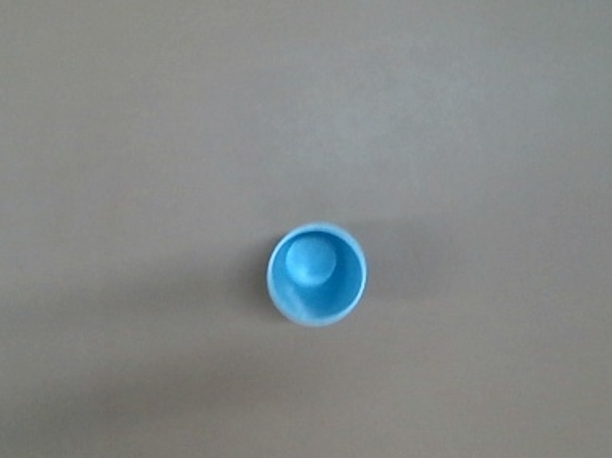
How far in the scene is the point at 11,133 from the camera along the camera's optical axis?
57.7cm

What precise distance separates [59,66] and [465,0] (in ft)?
1.24

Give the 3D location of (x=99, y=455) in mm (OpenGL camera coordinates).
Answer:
(-206, -227, -599)

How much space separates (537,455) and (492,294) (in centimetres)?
17.4

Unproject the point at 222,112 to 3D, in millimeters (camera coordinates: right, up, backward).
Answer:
(-77, 107, -582)

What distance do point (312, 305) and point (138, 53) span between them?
281 mm

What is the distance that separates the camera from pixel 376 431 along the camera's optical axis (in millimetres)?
604

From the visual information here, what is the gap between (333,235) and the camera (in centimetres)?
55.8

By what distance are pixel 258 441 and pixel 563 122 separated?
1.395 ft

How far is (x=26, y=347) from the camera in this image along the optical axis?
1.935 feet

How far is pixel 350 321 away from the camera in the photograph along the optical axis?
1.961 feet

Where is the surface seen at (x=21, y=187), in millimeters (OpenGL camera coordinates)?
(-268, 39, -581)

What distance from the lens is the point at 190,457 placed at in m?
0.60

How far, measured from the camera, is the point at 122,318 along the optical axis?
1.940 ft

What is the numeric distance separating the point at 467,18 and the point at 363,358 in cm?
33.3

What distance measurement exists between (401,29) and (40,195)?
14.56 inches

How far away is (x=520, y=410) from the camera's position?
60.7 cm

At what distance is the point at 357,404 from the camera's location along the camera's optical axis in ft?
1.98
